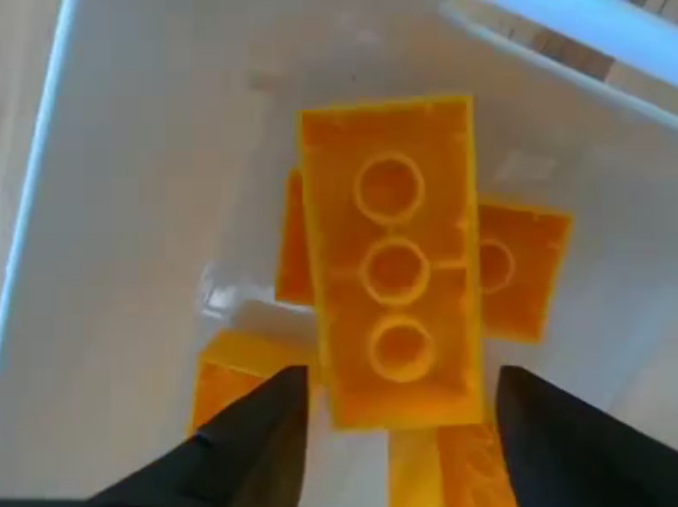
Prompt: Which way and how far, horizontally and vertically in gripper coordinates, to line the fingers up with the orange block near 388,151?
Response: Left: 5 millimeters, then up: 46 millimeters

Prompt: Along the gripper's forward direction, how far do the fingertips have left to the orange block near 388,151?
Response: About 6 millimeters

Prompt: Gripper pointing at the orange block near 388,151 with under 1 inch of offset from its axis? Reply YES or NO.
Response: NO

